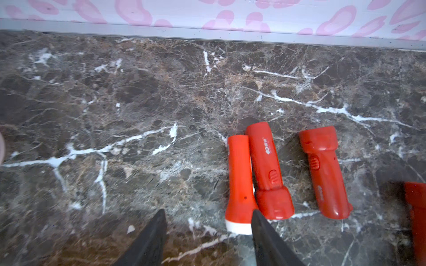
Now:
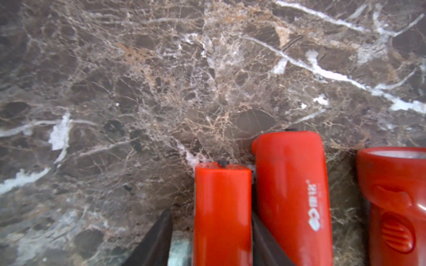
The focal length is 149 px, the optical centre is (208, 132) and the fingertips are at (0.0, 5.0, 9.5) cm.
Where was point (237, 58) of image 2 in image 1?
[240, 96]
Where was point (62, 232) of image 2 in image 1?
[175, 169]
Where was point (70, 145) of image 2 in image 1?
[177, 135]
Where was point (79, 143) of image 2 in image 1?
[180, 134]
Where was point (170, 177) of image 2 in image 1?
[216, 147]
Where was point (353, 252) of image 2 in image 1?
[305, 181]
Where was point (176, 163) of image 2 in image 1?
[217, 141]
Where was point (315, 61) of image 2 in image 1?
[275, 93]
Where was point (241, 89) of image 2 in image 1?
[243, 109]
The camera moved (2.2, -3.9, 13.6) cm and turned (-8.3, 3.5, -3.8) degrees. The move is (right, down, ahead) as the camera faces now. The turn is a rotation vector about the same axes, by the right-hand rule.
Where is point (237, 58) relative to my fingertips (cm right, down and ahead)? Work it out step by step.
Match in image 1: (240, 96)
Lens distortion: small
Corrected for the turn = (240, 96) rotated by (8.3, -3.5, 3.8) degrees = (235, 75)
Parallax in y = 75 - 58 = 17 px
Pixels from centre = 75 - 132 = -57 px
Depth = (focal length · move down - pixels from centre · move ahead) / parallax = (149 · (-3.9) - (-57) · 13.6) / 17 = (-581.1 - (-775.2)) / 17 = 194.1 / 17 = 11.4 cm
Right of the camera ≈ 2.2 cm
Down from the camera ≈ -5.3 cm
Offset = (right, down, depth) - fingertips = (2.2, -5.3, 11.4) - (0.0, 5.0, 9.5) = (2.2, -10.3, 1.9) cm
Between the fingers? no
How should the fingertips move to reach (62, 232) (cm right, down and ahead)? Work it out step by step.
Match in image 1: (175, 169)
Lens distortion: small
Corrected for the turn = (175, 169) rotated by (8.3, -3.5, 3.8) degrees = (165, 145)
Parallax in x = 165 - 62 = 103 px
Pixels from centre = 165 - 208 = -43 px
Depth = (focal length · move right - pixels from centre · move ahead) / parallax = (149 · 2.2 - (-43) · 13.6) / 103 = (327.8 - (-584.8)) / 103 = 912.6 / 103 = 8.9 cm
Right of the camera ≈ -8.7 cm
Down from the camera ≈ 5.6 cm
Offset = (right, down, depth) - fingertips = (-8.7, 5.6, 8.9) - (0.0, 5.0, 9.5) = (-8.7, 0.6, -0.6) cm
Between the fingers? no
